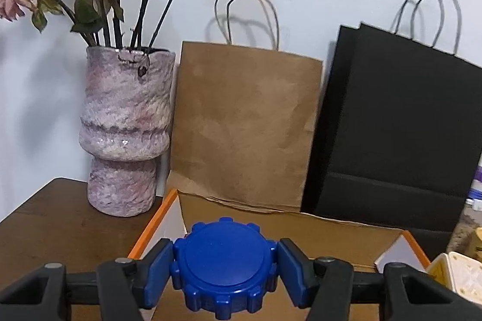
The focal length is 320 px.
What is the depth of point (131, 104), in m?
0.39
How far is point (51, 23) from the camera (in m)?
0.48
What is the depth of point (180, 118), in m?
0.47
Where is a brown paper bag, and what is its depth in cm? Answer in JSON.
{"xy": [245, 104], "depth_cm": 44.4}
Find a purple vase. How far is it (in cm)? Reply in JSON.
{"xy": [125, 118], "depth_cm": 39.4}
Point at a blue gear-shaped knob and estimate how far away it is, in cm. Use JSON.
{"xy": [224, 267], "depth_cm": 13.3}
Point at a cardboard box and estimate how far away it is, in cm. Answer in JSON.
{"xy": [356, 243], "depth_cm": 41.8}
